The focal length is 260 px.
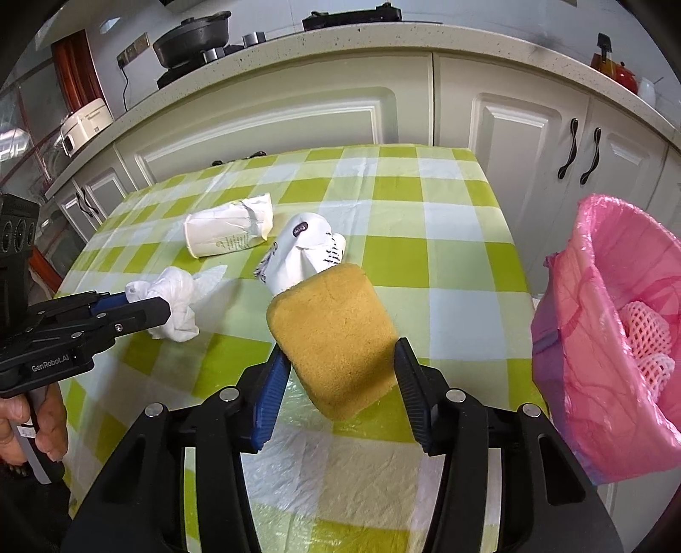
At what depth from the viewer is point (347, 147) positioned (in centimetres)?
38.3

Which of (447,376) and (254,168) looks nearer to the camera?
(447,376)

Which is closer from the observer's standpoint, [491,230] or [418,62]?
[491,230]

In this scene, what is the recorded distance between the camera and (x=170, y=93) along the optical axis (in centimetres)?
30.9

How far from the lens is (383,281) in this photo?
8.18 inches

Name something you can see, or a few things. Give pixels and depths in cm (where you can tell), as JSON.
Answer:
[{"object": "yellow sponge", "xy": [332, 323], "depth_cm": 10.3}, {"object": "pink bag", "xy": [566, 332]}, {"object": "tissue wad", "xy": [179, 294], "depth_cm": 15.8}]

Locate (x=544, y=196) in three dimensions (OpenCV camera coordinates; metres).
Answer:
(0.404, -0.170, 0.387)

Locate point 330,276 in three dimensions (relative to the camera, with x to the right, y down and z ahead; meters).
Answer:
(-0.005, -0.002, 0.106)

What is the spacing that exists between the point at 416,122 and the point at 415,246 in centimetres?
26.3

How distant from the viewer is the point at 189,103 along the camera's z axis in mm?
348

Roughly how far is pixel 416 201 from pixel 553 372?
0.704ft

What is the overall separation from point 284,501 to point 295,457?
3.2 cm

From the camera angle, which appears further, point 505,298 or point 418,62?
point 418,62

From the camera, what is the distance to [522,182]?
0.38m

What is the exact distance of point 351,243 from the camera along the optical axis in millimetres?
240

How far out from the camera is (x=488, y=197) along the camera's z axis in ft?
0.85

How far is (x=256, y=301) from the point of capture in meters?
0.21

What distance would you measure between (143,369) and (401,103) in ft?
1.57
